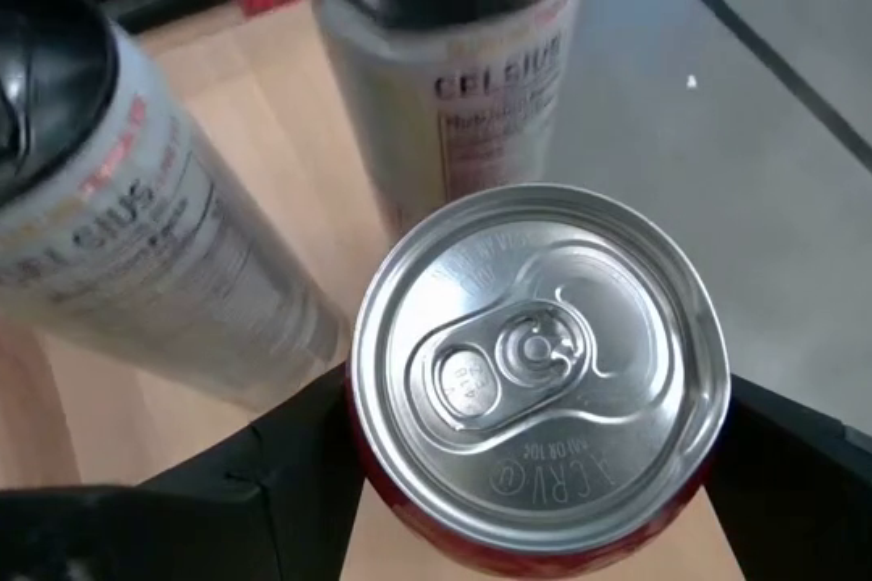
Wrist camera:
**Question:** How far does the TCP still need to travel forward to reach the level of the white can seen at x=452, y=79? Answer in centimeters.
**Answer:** 1.3 centimeters

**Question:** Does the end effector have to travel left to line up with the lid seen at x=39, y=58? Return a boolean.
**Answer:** true

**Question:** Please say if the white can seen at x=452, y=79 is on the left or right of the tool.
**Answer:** left

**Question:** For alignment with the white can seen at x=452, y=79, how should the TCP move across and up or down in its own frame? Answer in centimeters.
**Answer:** left 1.8 centimeters / up 5.8 centimeters

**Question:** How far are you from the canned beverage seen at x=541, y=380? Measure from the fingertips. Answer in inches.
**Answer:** 1.1 inches

